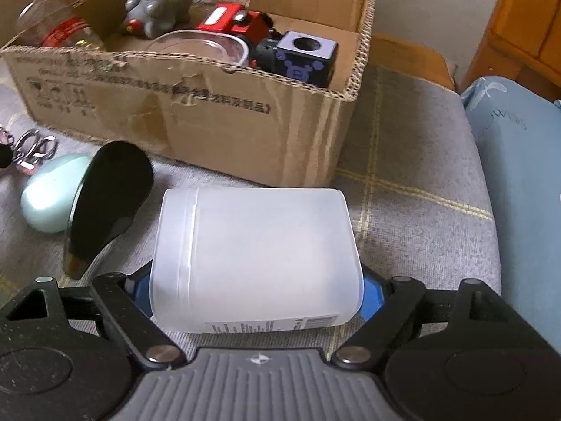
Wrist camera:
**Looking at the picture, what's the actual width of the frosted white container? Reply in plain English.**
Width-wise, the frosted white container comes in at 2.9 inches.

